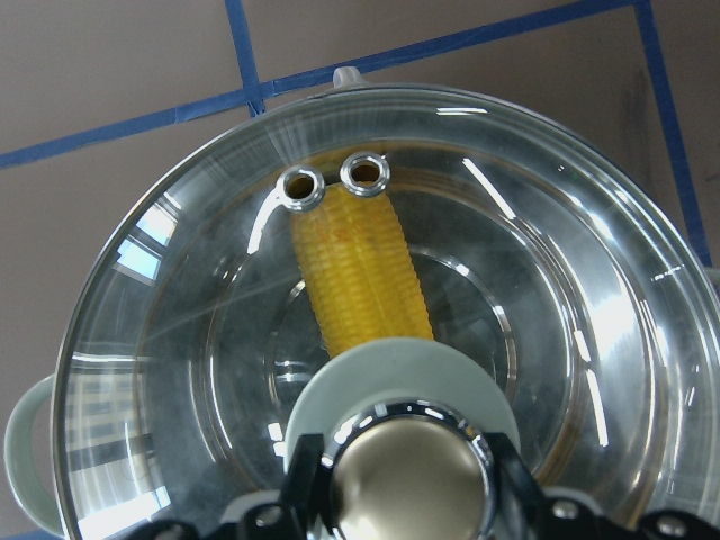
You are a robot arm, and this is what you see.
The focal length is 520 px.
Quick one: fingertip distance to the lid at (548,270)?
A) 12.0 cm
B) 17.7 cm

A)

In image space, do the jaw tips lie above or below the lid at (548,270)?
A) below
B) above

A)

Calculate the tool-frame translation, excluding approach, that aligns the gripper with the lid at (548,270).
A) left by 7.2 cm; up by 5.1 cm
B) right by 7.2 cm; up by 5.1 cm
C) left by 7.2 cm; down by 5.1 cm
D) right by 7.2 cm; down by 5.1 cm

B)

